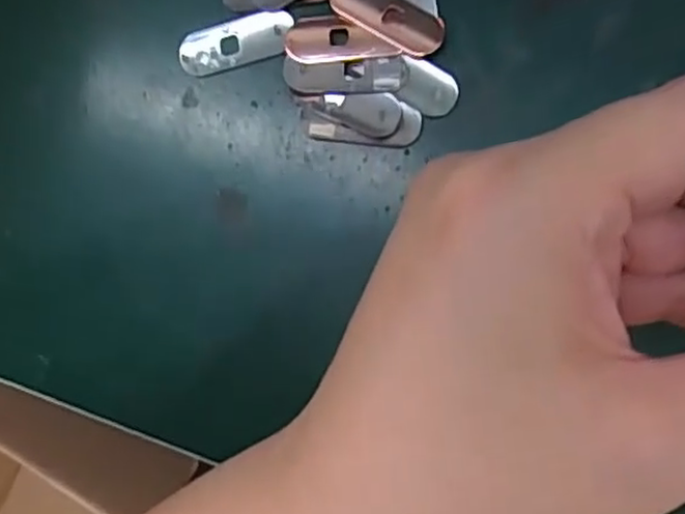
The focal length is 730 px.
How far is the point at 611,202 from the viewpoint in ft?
0.38

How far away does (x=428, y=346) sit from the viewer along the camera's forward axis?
122mm

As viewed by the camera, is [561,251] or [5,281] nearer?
[561,251]

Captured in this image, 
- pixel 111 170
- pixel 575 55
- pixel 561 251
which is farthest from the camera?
pixel 111 170

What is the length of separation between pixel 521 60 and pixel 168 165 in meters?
0.15

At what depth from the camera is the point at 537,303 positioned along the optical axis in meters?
0.12

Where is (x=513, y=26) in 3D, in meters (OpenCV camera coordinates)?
(0.068, -0.092, 0.290)

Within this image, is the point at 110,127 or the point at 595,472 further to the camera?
the point at 110,127

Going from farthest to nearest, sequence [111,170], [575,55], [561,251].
[111,170]
[575,55]
[561,251]

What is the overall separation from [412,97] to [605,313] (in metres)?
0.19

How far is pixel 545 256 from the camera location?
115 millimetres

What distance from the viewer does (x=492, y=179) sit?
0.12m

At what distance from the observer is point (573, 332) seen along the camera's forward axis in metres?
0.12

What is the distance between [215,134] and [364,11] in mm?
80

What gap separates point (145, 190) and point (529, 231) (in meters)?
0.23

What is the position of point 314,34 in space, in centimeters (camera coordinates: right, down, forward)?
(-1.1, -9.1, 29.7)

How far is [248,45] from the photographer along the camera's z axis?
305mm

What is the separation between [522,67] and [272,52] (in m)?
0.10

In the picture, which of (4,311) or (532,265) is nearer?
(532,265)

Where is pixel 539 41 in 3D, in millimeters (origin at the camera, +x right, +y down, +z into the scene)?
(78, -85, 287)

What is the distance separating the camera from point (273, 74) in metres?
0.30

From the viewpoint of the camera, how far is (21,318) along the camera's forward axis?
31.6cm
